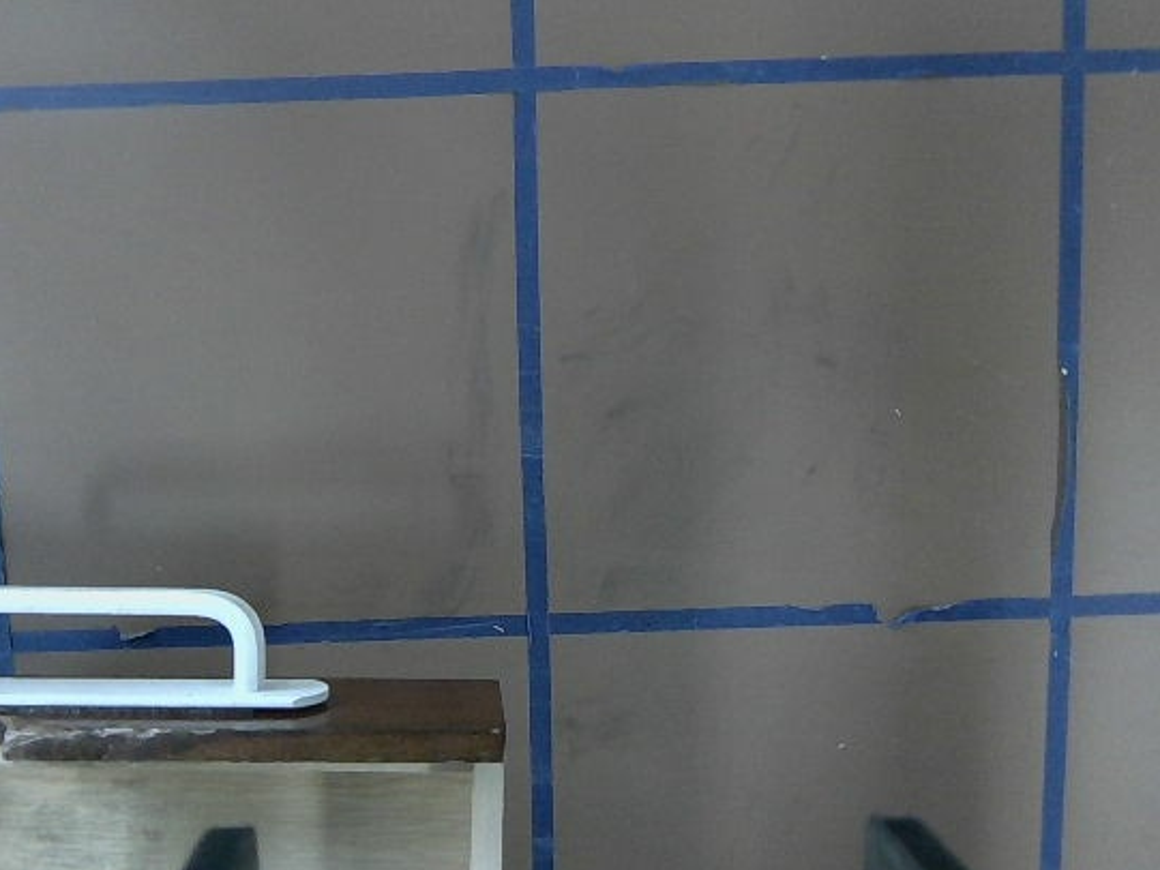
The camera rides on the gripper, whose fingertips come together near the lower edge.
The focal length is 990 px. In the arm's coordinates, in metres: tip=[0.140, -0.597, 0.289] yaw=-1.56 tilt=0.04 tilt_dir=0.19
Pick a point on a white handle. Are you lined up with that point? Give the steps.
White handle: pixel (249, 686)
Where the gripper would land: (514, 571)
Offset right in the picture: about -0.084 m
Offset up in the picture: about -0.012 m
Picture right, in the arm's axes = (cos(yaw), sin(yaw)) = (cos(-1.56), sin(-1.56)) = (0.011, -1.000)
Picture up, in the arm's axes = (-sin(yaw), cos(yaw)) = (1.000, 0.011)
Move = offset right * picture right + offset up * picture up = -0.084 * (0.011, -1.000) + (-0.012) * (1.000, 0.011) = (-0.013, 0.084) m
Target = tip + move = (0.140, -0.597) + (-0.013, 0.084) = (0.127, -0.513) m
Length of the move = sqrt((-0.013)^2 + 0.084^2) = 0.085 m
Lined up (within 0.02 m)? 0.085 >= 0.02, so no
